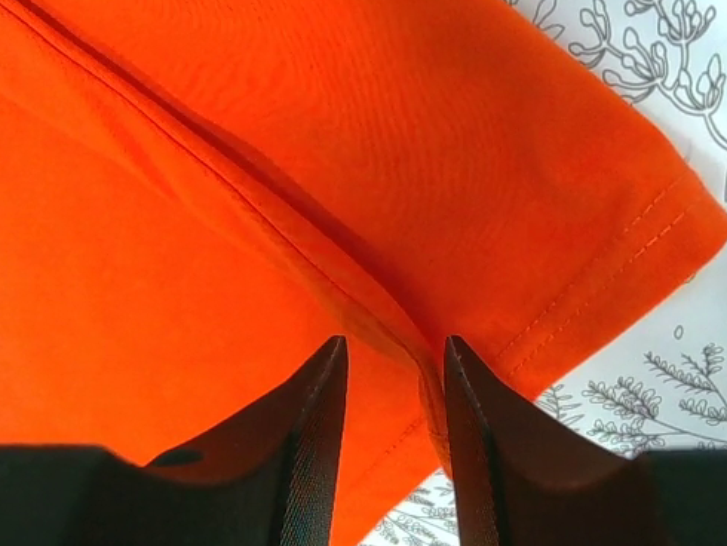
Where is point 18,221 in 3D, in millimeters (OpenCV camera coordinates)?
(-101, -15, 177)

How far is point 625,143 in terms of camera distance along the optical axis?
0.434 ft

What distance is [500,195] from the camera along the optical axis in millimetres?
149

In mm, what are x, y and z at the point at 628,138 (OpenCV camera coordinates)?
(62, -31, 132)

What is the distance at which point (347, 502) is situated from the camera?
215 mm

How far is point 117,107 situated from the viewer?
6.04 inches

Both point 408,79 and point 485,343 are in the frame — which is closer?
point 408,79

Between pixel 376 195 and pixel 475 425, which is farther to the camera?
pixel 376 195

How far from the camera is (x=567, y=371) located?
6.49 inches

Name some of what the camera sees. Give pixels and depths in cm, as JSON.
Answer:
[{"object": "orange-red t-shirt", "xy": [221, 132], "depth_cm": 15.5}]

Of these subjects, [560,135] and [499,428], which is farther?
[560,135]

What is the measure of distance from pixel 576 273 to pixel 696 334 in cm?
4.2

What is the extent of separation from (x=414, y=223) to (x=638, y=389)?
87 millimetres

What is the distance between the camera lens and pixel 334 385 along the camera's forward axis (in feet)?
0.396

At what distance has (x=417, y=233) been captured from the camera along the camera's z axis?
0.159 meters

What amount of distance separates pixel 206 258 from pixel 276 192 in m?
0.032

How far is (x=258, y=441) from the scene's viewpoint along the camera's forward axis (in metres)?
0.083

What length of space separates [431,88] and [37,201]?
11.7cm
